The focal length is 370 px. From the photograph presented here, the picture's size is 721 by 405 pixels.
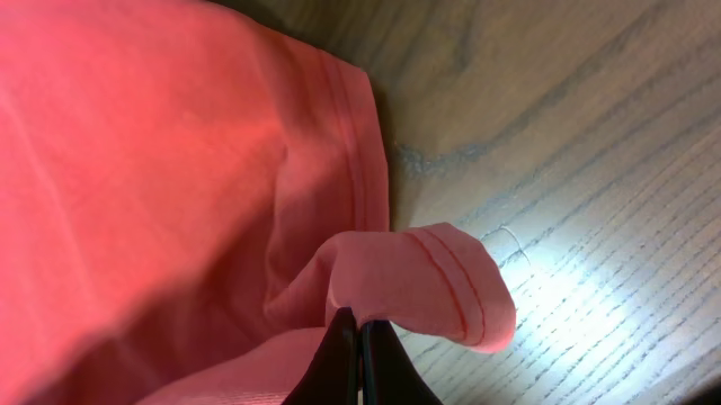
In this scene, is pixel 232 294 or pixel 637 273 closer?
pixel 637 273

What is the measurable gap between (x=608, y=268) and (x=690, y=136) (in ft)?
0.224

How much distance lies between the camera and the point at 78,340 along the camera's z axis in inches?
9.68

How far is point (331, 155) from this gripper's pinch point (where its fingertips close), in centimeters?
10.6

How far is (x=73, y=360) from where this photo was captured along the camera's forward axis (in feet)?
0.820

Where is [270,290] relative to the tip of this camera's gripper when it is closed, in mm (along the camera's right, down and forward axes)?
(-50, 17, 118)

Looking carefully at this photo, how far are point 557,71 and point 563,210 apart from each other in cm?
6.5

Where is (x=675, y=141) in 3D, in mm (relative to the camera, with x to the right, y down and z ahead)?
(141, -27, 160)

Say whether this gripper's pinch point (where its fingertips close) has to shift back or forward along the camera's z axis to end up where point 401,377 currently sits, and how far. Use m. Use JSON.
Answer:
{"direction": "back", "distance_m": 0.035}

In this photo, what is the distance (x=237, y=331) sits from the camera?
22.5 centimetres

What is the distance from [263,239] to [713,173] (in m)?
0.219

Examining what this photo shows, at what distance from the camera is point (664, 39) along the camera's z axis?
152mm

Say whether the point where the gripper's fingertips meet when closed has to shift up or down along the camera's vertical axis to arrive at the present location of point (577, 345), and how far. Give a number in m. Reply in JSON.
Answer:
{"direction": "down", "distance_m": 0.042}

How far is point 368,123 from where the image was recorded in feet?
0.593

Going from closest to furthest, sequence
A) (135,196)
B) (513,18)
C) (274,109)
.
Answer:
(513,18), (274,109), (135,196)

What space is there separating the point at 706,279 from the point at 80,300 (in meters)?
0.356

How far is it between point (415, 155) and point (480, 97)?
4.1cm

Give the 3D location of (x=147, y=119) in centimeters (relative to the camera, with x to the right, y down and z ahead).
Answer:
(-11.4, -4.4, 19.6)

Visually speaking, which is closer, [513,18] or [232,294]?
[513,18]

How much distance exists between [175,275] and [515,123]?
0.209 metres

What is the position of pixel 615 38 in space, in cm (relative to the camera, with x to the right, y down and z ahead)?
(11.1, -7.0, 15.5)

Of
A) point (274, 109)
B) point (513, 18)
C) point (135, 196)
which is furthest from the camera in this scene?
point (135, 196)

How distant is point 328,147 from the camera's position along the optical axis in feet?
0.600

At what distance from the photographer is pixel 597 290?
7.19 inches

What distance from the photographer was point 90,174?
213mm

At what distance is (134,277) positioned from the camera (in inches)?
8.96
